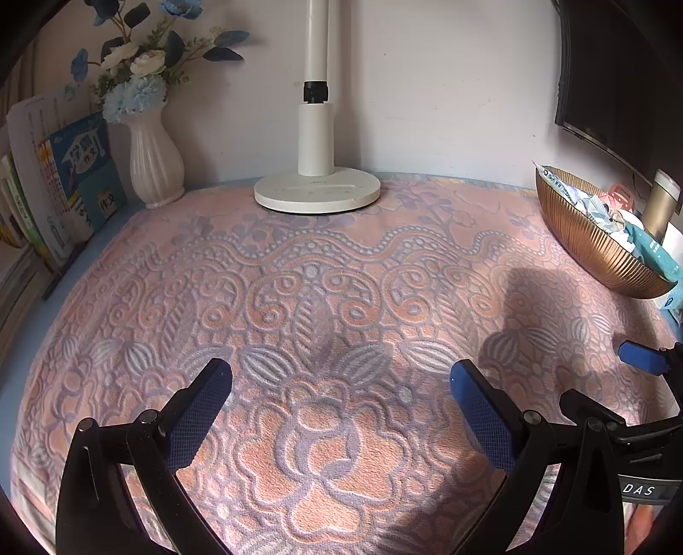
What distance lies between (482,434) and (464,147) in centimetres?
44.2

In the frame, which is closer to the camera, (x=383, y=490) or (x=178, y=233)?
(x=383, y=490)

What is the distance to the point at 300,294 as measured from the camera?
0.188 meters

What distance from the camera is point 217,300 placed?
180mm

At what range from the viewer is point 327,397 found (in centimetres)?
13.3

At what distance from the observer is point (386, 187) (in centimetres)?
32.7

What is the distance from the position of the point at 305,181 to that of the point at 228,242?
0.426 feet

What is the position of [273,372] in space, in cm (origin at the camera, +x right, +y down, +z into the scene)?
(-3.8, 5.0, 14.3)

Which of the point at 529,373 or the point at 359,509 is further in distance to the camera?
the point at 529,373

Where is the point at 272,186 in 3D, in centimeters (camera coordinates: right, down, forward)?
(-7.9, -11.7, 28.9)

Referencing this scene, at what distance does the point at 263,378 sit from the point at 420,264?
150 mm

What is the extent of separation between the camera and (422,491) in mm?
93

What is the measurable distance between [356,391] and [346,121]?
368 mm

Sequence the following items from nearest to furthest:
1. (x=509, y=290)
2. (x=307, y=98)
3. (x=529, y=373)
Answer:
(x=529, y=373), (x=509, y=290), (x=307, y=98)

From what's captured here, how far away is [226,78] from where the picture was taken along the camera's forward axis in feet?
0.893

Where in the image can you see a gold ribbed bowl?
(593, 247)

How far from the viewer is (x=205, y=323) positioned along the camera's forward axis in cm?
16.5

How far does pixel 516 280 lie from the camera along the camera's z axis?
0.197 meters
